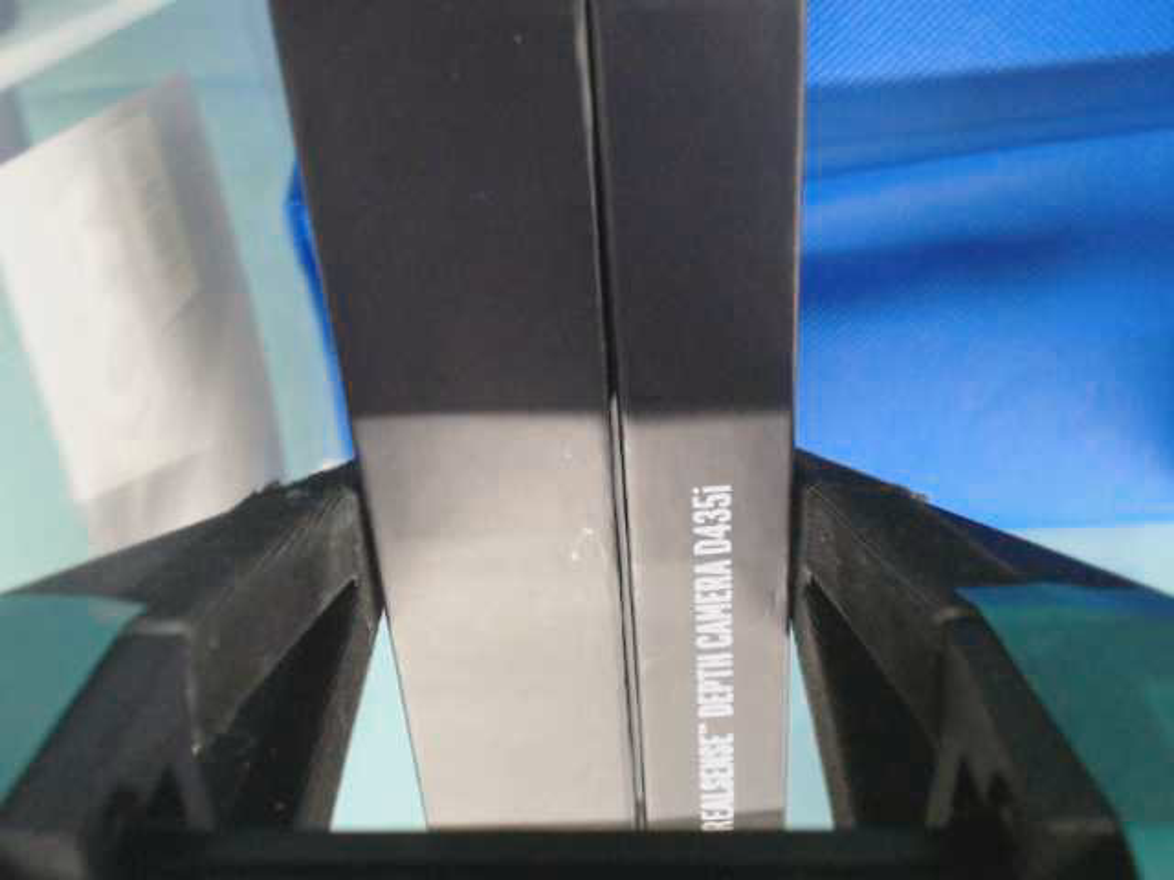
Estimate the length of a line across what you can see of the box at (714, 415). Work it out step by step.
Actual size ≈ 1.9 cm
Endpoints: (620, 415), (791, 415)
Size in pixels = 791 − 620 = 171 px
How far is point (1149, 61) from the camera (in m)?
0.21
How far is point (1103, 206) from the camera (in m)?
0.23
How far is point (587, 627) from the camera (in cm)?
14.3
